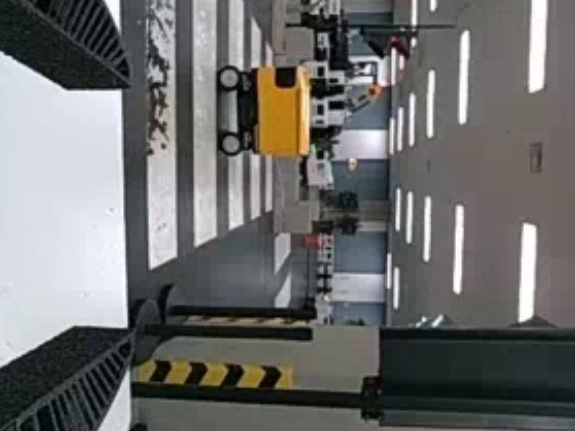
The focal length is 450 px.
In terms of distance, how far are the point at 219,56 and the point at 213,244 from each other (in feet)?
5.01

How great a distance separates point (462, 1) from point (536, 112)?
3.22m

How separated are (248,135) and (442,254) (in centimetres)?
455.6

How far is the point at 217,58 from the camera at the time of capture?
3.60 m

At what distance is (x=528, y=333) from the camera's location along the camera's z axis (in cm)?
147.5

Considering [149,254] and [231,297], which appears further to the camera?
[231,297]

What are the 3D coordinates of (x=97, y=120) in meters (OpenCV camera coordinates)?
(-0.224, -0.112, 0.531)

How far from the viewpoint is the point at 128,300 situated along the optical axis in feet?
7.25

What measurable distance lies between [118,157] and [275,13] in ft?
20.48

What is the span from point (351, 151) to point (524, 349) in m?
11.02

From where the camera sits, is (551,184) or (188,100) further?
(551,184)

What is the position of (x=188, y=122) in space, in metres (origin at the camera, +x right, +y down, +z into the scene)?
(-0.656, -0.617, 2.978)

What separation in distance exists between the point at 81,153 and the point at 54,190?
0.205 feet

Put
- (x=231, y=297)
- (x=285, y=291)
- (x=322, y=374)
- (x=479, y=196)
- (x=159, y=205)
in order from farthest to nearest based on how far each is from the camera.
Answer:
1. (x=285, y=291)
2. (x=479, y=196)
3. (x=231, y=297)
4. (x=159, y=205)
5. (x=322, y=374)

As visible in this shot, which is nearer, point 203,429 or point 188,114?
point 203,429

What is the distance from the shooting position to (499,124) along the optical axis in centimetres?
468.0

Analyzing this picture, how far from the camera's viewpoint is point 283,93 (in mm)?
3610

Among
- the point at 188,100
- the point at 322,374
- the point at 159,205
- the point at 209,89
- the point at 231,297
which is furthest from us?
the point at 231,297

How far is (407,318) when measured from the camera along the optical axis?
10347 mm

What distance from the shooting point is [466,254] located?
5804 millimetres

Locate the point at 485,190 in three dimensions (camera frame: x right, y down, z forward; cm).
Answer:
(231.2, -29.0, 515.8)

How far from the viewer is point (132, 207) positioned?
223.3 centimetres

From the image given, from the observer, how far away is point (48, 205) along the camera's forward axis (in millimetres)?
449
